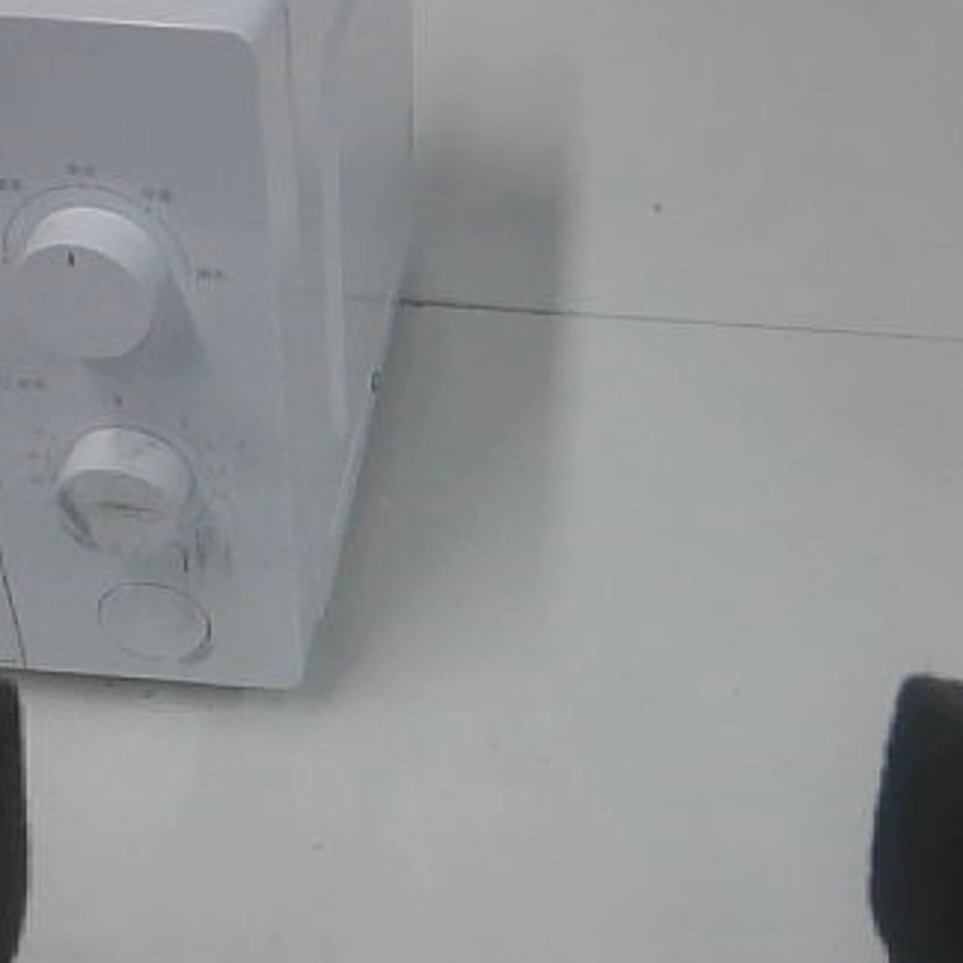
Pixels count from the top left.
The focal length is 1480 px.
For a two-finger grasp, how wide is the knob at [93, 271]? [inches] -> 1.4 inches, roughly.
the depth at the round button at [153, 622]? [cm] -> Depth: 47.2 centimeters.
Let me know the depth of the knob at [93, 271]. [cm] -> I'd say 36.8 centimeters.
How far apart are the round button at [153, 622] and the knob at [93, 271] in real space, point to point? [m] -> It comes to 0.146 meters.
